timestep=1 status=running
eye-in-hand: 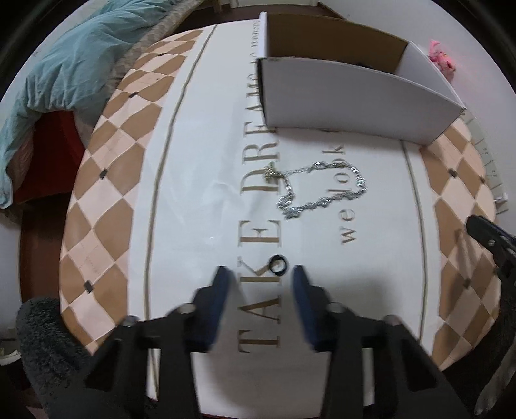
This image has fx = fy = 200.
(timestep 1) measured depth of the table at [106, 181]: 159 mm
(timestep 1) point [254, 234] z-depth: 136 mm
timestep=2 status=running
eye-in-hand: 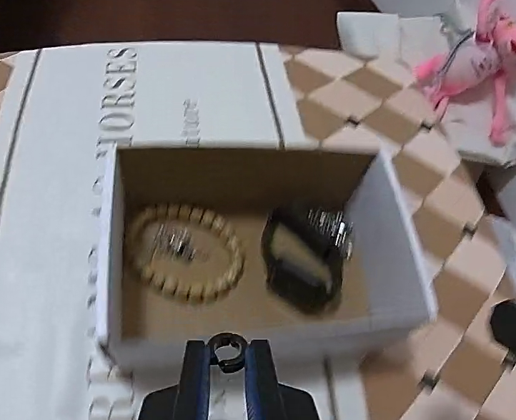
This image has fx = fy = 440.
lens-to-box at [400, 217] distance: 265 mm
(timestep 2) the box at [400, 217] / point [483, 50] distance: 734 mm
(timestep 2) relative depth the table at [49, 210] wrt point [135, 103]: -72 mm
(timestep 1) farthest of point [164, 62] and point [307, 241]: point [164, 62]
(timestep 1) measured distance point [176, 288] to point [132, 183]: 104 mm
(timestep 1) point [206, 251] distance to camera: 135 mm
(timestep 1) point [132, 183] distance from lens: 154 mm
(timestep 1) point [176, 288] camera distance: 130 mm
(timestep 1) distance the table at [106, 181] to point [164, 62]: 211 mm
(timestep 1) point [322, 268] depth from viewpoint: 127 mm
